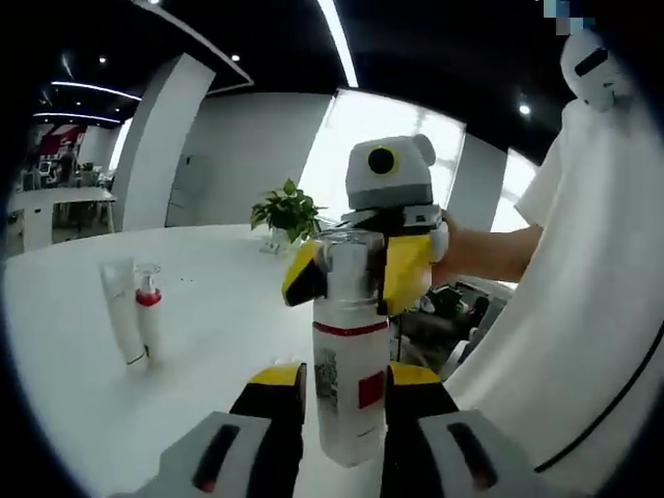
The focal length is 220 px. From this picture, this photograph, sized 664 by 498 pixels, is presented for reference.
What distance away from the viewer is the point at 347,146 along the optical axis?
2.333 meters

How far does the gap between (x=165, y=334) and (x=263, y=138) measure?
2833 millimetres

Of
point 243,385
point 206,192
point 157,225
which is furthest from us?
point 206,192

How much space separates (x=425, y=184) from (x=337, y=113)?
276.7 centimetres

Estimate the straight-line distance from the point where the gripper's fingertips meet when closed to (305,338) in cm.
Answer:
39.0

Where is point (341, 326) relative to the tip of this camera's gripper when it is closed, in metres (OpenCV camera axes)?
(0.003, -0.024, -0.036)

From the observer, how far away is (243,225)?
1.532 m

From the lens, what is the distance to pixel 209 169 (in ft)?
8.408

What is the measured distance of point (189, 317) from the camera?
385 millimetres

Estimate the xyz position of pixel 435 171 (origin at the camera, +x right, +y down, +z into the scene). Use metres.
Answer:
(1.080, -1.045, 2.219)

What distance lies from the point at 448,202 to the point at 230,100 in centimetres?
346.3

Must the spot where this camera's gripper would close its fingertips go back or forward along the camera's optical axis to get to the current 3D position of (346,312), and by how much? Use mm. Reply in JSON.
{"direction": "back", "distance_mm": 35}

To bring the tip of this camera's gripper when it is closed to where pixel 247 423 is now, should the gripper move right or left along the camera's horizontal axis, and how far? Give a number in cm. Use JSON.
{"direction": "left", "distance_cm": 2.9}

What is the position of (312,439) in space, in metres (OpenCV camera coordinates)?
(-0.041, 0.251, 0.235)

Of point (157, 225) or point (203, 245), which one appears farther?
point (157, 225)

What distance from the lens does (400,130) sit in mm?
2194

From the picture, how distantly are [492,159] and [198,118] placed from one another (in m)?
4.406

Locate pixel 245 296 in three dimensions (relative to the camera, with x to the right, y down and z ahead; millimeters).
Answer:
(-272, 96, 574)

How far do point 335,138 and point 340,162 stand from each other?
32.8 centimetres

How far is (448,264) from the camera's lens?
236 millimetres

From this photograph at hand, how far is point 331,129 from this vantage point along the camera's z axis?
232.2cm

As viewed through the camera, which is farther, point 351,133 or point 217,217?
point 217,217

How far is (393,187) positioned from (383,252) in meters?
0.098

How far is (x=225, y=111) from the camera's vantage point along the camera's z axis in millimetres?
2411

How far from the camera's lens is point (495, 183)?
6.799ft

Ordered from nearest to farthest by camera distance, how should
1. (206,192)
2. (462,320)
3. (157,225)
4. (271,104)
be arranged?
(462,320), (157,225), (271,104), (206,192)

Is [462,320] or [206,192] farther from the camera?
[206,192]
